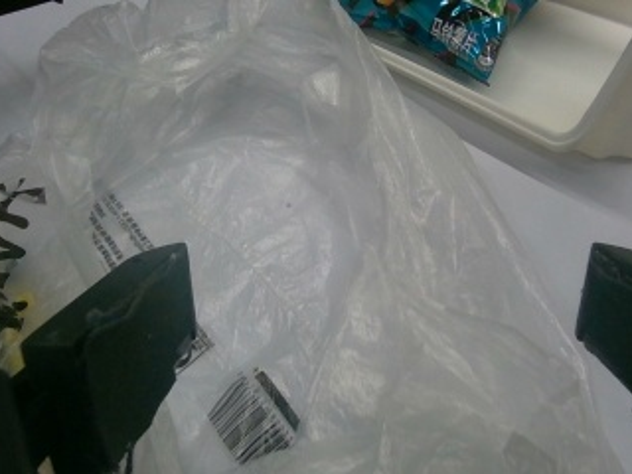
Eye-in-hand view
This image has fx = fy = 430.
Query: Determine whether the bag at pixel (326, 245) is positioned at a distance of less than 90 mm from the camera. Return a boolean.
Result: false
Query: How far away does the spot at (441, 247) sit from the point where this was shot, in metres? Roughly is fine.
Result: roughly 0.21 m
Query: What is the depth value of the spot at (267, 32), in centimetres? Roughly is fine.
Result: roughly 26 cm
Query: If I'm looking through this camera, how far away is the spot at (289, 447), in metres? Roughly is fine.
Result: roughly 0.16 m
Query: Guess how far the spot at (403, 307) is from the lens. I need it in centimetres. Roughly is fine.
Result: roughly 19 cm
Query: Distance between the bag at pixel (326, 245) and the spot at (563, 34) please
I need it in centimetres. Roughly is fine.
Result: roughly 28 cm
